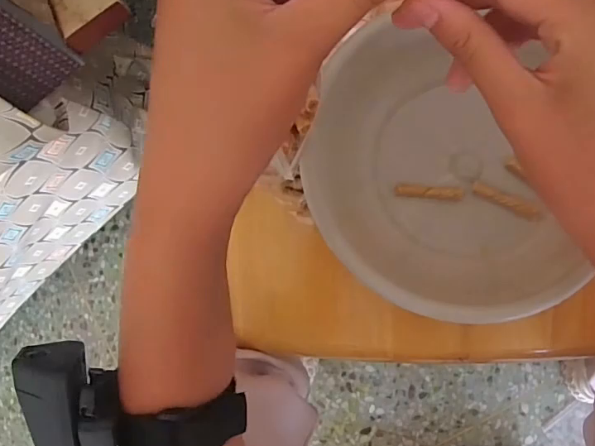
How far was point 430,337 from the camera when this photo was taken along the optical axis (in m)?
0.327

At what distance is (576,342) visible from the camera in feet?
0.999

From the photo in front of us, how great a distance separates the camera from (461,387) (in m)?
0.722

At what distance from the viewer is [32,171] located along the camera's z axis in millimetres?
537

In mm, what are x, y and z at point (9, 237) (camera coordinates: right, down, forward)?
(-395, 4, 614)

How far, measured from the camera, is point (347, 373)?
0.767 m

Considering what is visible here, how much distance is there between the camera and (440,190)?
325 mm

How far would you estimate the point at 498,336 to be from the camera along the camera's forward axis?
0.316 metres

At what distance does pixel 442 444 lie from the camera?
2.372ft

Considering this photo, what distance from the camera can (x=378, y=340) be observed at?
1.101 feet

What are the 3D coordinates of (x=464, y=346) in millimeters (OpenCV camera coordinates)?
(111, 82, 321)
